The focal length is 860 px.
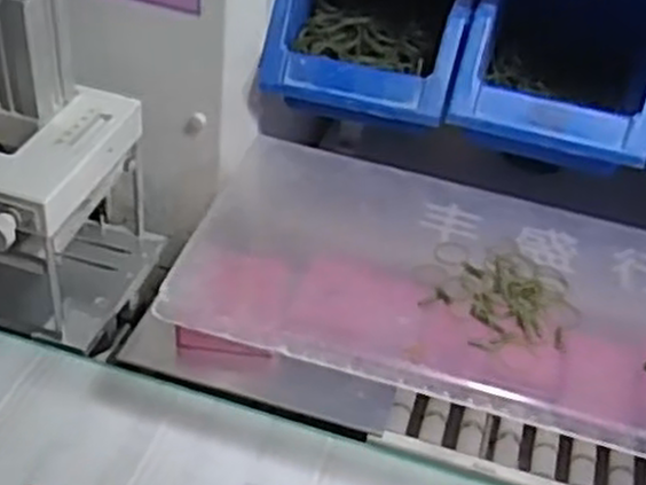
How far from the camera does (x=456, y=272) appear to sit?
0.490 meters

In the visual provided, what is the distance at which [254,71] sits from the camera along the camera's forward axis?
597 millimetres

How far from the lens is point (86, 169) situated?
0.530 m

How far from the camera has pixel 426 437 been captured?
539 millimetres

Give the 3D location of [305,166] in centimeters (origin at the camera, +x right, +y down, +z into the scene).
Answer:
(-1.3, -4.5, 56.3)

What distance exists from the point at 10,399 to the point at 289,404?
17.3 centimetres

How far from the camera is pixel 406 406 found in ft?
1.799

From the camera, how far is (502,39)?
643 mm

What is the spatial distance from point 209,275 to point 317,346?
7.5cm

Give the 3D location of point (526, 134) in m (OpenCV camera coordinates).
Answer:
(0.126, -0.064, 0.562)

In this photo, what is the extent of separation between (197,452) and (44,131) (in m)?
0.222

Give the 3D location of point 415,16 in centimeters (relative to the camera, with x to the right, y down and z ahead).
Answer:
(6.4, -15.6, 64.9)

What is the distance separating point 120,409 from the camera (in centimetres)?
50.5

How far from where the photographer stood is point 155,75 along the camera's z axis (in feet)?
1.968

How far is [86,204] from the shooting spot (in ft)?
1.814
